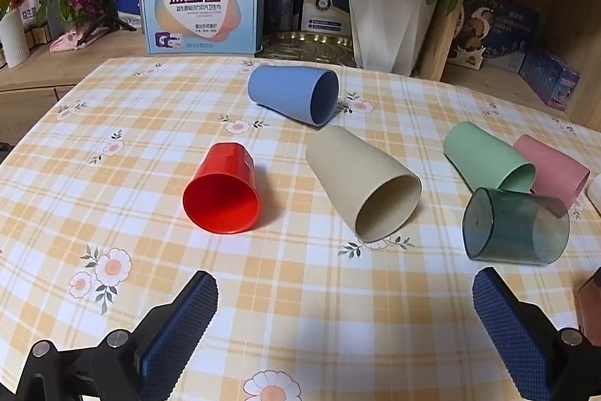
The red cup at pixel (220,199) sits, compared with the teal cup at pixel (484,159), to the left in the photo.
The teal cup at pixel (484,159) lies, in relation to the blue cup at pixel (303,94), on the right side of it in the image.
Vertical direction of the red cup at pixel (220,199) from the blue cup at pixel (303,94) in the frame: down
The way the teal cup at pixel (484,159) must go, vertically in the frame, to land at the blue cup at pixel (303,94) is up.
